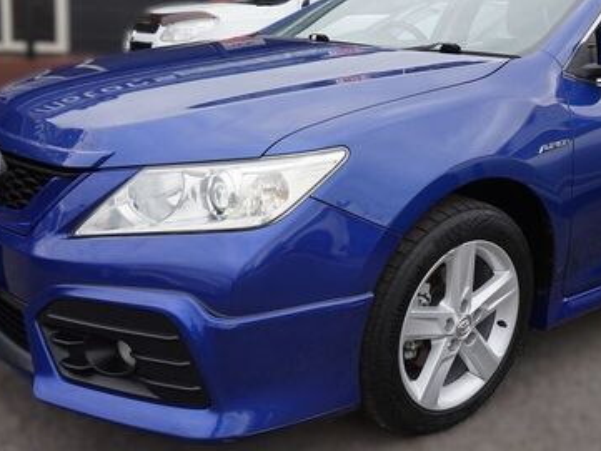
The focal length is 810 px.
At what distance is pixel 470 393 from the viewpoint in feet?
8.05

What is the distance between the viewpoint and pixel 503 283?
2441 millimetres

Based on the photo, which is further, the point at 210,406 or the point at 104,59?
the point at 104,59

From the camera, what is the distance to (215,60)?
264cm

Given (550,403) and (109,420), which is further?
(550,403)

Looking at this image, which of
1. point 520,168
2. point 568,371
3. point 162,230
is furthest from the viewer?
point 568,371

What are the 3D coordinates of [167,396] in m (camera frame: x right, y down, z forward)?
(-0.31, 0.41, 2.00)

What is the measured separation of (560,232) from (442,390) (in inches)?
24.3

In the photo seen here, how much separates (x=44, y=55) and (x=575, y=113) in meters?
9.03

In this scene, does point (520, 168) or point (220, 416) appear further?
point (520, 168)

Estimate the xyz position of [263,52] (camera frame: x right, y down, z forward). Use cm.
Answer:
(-12, -59, 280)

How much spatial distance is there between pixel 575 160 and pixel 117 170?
138 cm

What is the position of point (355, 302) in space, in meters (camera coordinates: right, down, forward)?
(0.14, 0.19, 2.05)

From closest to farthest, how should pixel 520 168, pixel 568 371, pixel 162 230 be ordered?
pixel 162 230 < pixel 520 168 < pixel 568 371

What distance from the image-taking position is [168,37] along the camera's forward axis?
18.0 ft

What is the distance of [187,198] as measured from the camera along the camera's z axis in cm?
196

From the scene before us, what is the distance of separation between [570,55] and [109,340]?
1.64 metres

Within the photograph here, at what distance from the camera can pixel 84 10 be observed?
10.8 metres

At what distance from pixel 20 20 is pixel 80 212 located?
963cm

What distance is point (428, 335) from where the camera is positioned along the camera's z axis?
7.56 feet

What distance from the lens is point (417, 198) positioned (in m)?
2.10

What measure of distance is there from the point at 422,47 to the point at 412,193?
871 millimetres

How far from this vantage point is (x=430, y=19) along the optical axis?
2998mm
